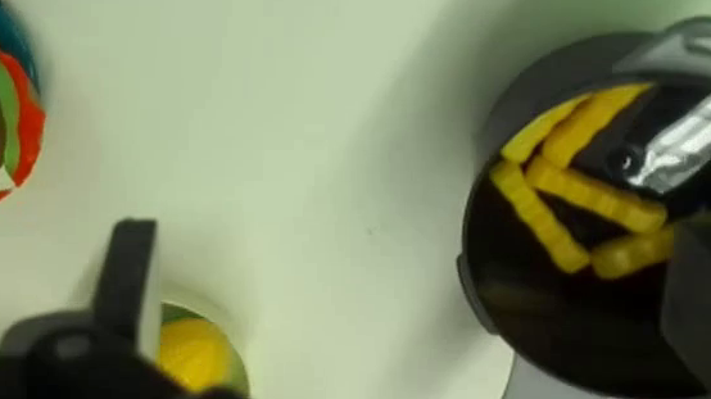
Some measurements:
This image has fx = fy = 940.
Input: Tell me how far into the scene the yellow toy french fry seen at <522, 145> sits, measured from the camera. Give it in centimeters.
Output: 36.0 cm
